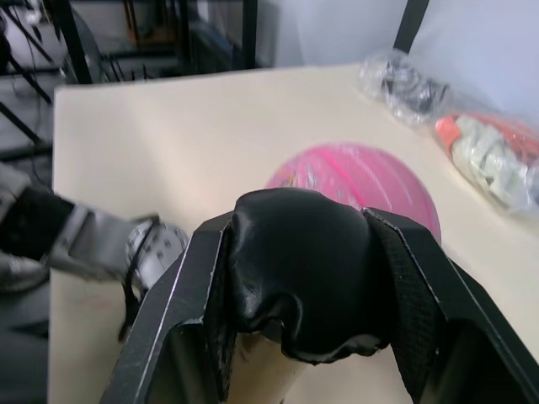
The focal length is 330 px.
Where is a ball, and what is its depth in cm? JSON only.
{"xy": [358, 176], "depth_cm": 26.5}
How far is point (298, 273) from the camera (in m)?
0.068
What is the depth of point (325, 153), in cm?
29.6
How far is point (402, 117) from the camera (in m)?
0.690
